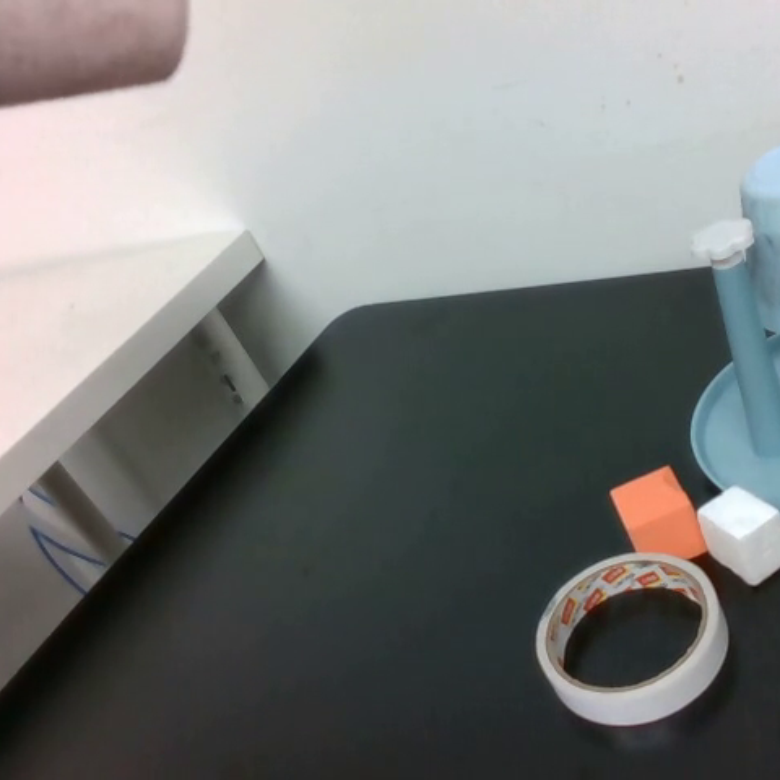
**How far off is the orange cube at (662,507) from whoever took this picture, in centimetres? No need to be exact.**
48

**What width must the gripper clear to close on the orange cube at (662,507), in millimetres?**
35

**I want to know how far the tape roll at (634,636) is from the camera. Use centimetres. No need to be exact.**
46

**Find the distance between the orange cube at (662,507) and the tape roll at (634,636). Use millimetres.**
63

